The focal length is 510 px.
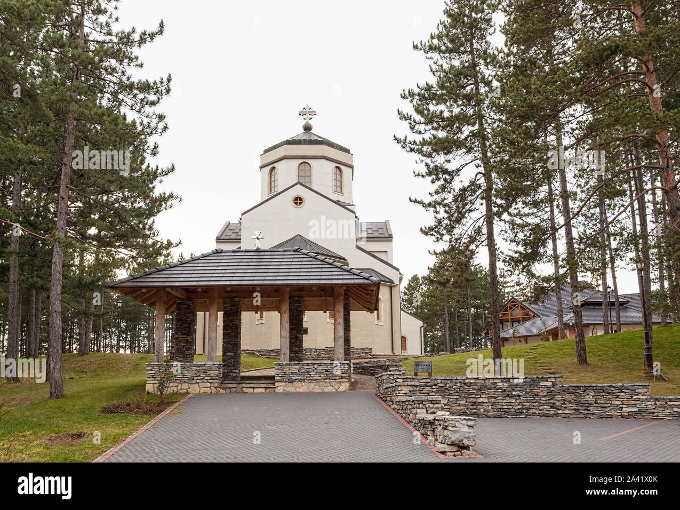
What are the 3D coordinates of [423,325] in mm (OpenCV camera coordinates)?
(5998, 5062, 36497)

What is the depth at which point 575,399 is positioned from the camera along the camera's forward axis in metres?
14.3

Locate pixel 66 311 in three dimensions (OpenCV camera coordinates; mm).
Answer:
(-19731, 4058, 36626)

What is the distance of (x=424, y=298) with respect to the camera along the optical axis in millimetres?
56326

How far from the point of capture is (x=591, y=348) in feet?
73.9

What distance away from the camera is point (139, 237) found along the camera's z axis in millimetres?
19495

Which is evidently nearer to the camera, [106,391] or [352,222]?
[106,391]

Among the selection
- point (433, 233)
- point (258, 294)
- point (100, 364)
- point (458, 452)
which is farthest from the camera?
point (100, 364)

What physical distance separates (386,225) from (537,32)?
25290 millimetres

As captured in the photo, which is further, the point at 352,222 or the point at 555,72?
the point at 352,222

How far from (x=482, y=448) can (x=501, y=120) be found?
11.8 m

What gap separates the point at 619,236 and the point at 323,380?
31.7ft

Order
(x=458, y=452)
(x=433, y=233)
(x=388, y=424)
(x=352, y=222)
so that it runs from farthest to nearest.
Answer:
1. (x=352, y=222)
2. (x=433, y=233)
3. (x=388, y=424)
4. (x=458, y=452)

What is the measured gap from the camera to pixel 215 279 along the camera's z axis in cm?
1608

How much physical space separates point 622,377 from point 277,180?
2326cm

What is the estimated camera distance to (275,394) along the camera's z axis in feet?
49.3

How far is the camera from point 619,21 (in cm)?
1488

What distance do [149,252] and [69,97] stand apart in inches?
217

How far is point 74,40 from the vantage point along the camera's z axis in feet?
50.7

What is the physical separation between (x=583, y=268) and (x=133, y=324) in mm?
50915

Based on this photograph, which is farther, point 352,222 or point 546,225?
point 352,222

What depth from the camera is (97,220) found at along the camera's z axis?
18069 mm

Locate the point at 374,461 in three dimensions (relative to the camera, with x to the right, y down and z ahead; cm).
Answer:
(54, 319, 787)
